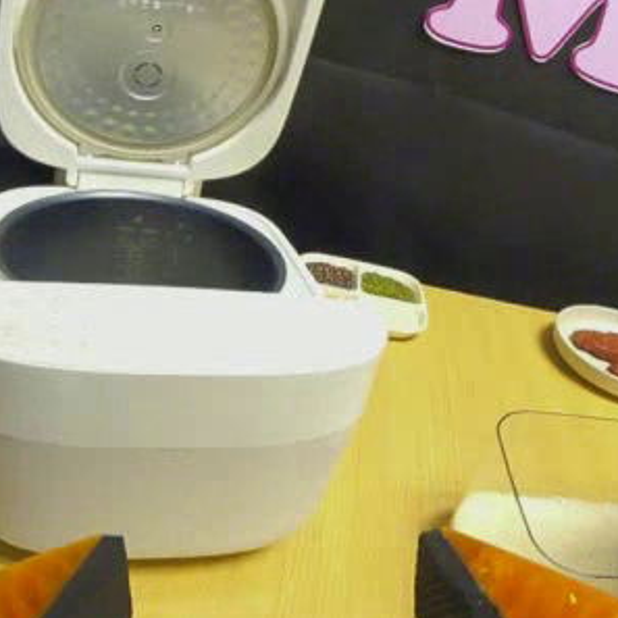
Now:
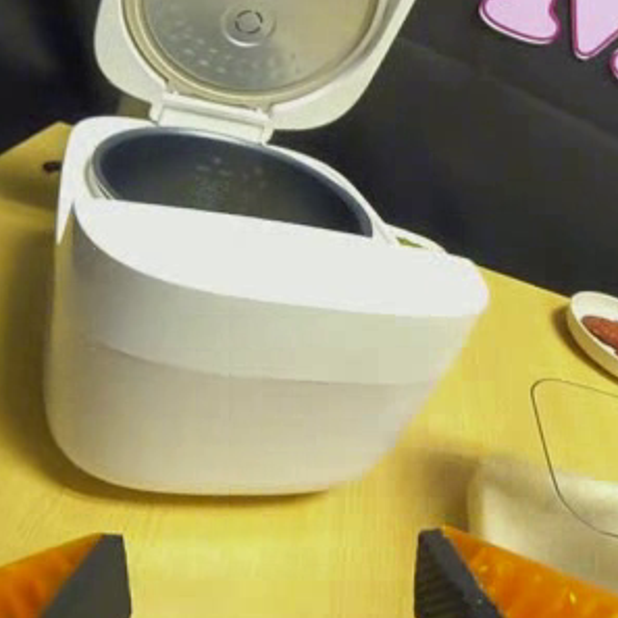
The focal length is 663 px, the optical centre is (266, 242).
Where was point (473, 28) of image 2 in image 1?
[421, 45]
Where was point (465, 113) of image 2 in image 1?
[427, 134]
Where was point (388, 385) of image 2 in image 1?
[284, 444]
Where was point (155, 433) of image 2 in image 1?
[65, 507]
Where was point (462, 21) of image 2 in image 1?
[409, 39]
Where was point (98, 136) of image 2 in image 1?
[2, 211]
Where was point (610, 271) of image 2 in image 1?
[606, 279]
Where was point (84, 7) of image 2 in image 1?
hidden
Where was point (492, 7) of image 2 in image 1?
[436, 21]
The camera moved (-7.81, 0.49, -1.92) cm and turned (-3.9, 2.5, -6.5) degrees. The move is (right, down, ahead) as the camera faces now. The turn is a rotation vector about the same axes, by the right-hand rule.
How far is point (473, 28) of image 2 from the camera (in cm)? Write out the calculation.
Same point in image 1: (421, 45)
Lens distortion: too large to triangulate
Estimated depth ≈ 78.5 cm
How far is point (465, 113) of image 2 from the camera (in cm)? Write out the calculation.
Same point in image 1: (427, 134)
Lens distortion: too large to triangulate
Estimated depth ≈ 83.5 cm
